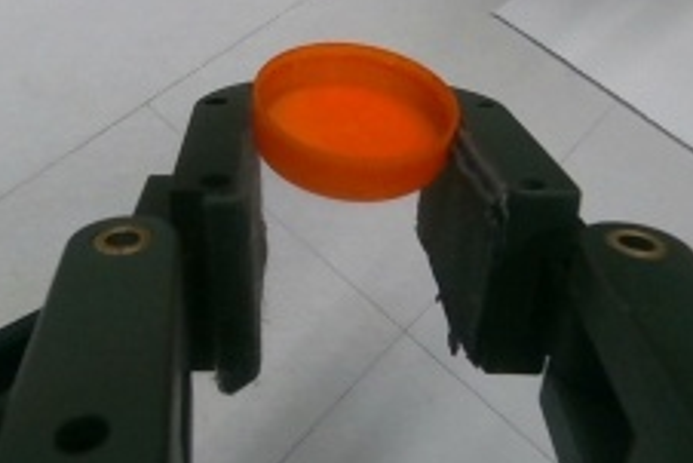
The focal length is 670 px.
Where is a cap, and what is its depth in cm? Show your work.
Location: (354, 121)
Edge pixels: (256, 122), (458, 122)
Apparent size = 458 - 256 = 202 px
True size ≈ 3.2 cm
Depth = focal length · true size / apparent size = 670 · 3.2 / 202 = 10.6 cm
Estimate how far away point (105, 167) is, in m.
0.166
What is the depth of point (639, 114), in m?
0.189
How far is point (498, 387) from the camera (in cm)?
14.2
